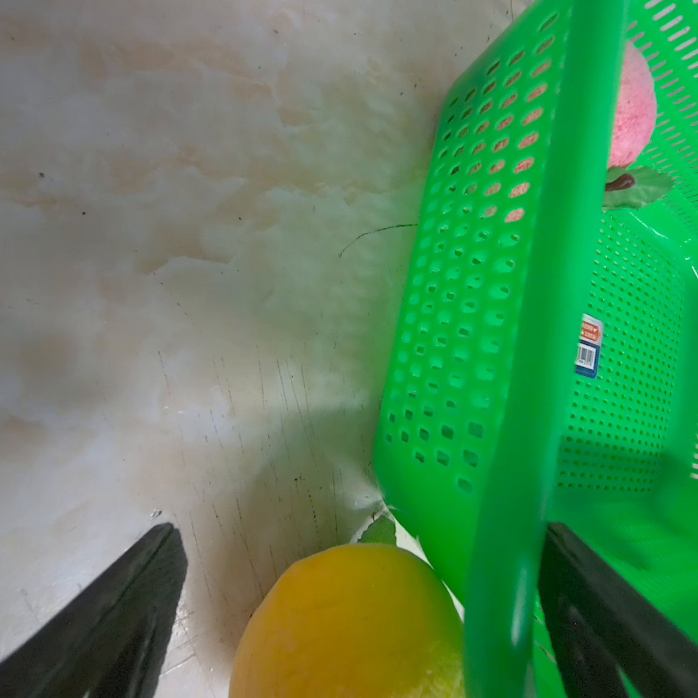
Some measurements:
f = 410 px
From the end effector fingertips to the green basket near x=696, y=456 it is 363 millimeters.
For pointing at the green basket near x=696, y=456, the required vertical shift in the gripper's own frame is down.
